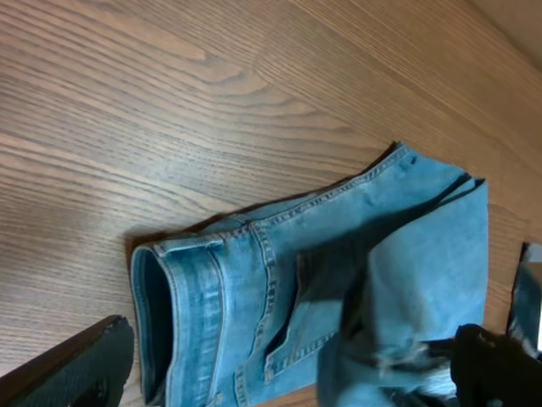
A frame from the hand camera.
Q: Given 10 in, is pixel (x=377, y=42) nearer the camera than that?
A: No
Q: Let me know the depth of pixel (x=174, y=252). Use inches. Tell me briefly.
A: Measured from the camera, pixel (x=174, y=252) is 11.0 in away.
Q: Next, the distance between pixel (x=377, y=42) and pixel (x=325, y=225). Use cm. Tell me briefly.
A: Pixel (x=325, y=225) lies at a distance from pixel (x=377, y=42) of about 23.4 cm.
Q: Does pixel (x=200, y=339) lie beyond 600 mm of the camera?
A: No
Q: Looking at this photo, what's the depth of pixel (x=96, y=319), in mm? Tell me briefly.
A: Seen from the camera, pixel (x=96, y=319) lies at a depth of 323 mm.
